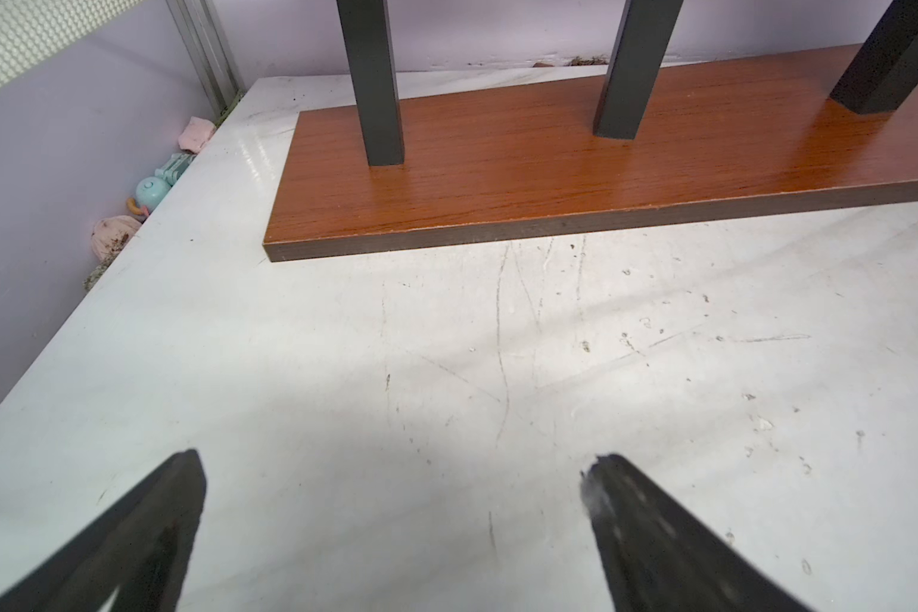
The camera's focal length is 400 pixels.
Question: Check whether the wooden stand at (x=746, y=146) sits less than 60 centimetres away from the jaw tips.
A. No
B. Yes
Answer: B

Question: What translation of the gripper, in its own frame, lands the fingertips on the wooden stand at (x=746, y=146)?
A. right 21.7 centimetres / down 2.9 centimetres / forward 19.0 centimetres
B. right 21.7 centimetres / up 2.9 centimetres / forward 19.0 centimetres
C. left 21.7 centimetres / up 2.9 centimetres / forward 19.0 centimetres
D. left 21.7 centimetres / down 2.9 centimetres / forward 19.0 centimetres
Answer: B

